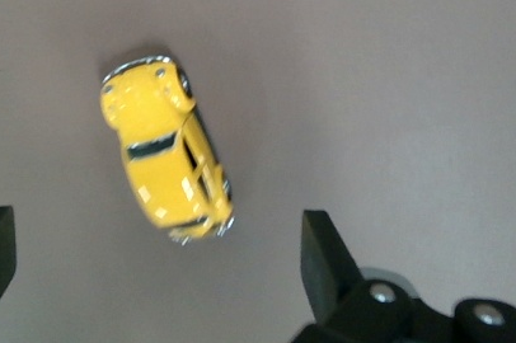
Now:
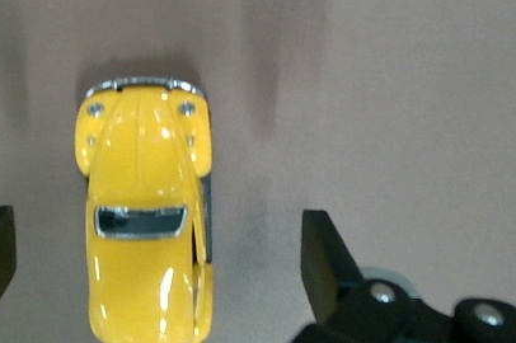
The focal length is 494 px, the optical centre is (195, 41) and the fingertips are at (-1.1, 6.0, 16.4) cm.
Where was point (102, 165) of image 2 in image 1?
[122, 120]
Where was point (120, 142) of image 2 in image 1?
[129, 104]
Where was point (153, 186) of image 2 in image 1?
[153, 124]
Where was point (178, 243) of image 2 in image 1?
[177, 153]
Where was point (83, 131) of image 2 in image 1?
[105, 104]
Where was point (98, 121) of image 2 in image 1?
[111, 95]
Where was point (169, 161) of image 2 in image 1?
[159, 107]
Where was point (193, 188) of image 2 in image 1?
[177, 119]
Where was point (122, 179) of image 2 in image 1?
[133, 125]
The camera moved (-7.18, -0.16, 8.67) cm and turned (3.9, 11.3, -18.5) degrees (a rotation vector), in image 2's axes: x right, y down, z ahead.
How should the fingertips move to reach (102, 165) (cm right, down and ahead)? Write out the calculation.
In image 1: (122, 120)
Lens distortion: small
With the camera's turn undone = (122, 120) rotated by (-3.9, -11.3, 18.5) degrees = (-11, 114)
Shift in x = -11 − 102 = -113 px
Pixels from centre = -11 − 195 = -206 px
Depth = (focal length × move right − pixels from centre × move ahead) ÷ shift = (494 × (-7.18) − (-206) × 8.67) ÷ (-113) = (-3546.92 − (-1786.02)) ÷ (-113) = -1760.9 ÷ (-113) = 15.6 cm
Right of the camera = (x − centre x) × depth ÷ focal length = (102 − 195) × 15.6 ÷ 494 = -2.9 cm
Down from the camera = (y − centre y) × depth ÷ focal length = (165 − 41) × 15.6 ÷ 494 = 3.9 cm
From the fingertips = (right, down, depth) − fingertips = (-2.9, 3.9, 15.6) − (-1.1, 6.0, 16.4) = (-1.8, -2.1, -0.8) cm
Between the fingers? no
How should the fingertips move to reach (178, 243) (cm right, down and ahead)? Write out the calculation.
In image 1: (177, 153)
Lens distortion: small
With the camera's turn undone = (177, 153) rotated by (-3.9, -11.3, 18.5) degrees = (35, 165)
Shift in x = 35 − 178 = -143 px
Pixels from centre = 35 − 195 = -160 px
Depth = (focal length × move right − pixels from centre × move ahead) ÷ shift = (494 × (-7.18) − (-160) × 8.67) ÷ (-143) = (-3546.92 − (-1387.2)) ÷ (-143) = -2159.72 ÷ (-143) = 15.1 cm
Right of the camera = (x − centre x) × depth ÷ focal length = (178 − 195) × 15.1 ÷ 494 = -0.5 cm
Down from the camera = (y − centre y) × depth ÷ focal length = (243 − 41) × 15.1 ÷ 494 = 6.2 cm
From the fingertips = (right, down, depth) − fingertips = (-0.5, 6.2, 15.1) − (-1.1, 6.0, 16.4) = (0.6, 0.2, -1.3) cm
Between the fingers? yes
